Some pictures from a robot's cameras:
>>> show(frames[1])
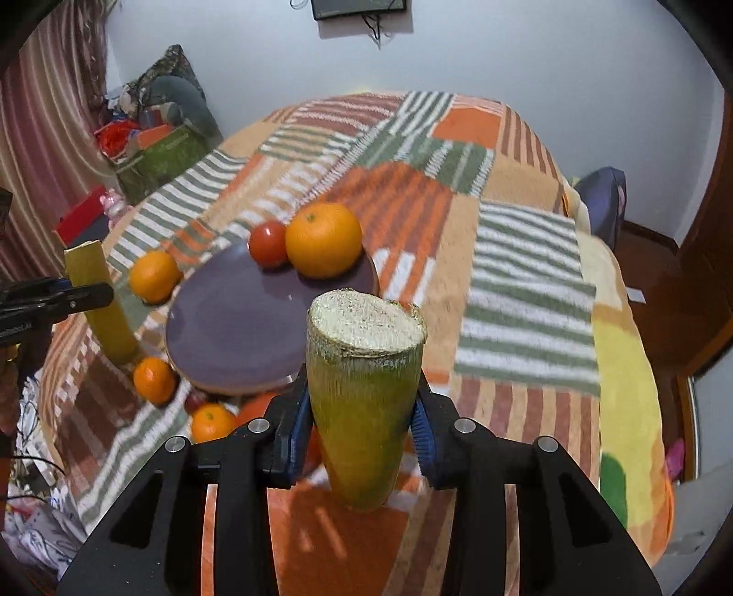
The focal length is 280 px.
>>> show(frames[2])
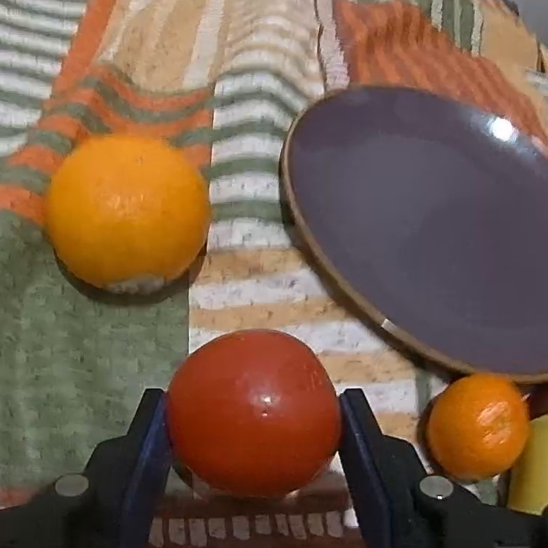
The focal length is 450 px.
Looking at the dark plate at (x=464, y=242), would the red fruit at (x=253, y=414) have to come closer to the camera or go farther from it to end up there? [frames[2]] Farther
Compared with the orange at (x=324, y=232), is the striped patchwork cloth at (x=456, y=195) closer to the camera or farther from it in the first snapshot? Farther
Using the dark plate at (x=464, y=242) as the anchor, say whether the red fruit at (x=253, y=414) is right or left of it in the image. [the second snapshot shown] Left
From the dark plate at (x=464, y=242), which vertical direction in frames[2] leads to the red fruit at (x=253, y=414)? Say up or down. Down
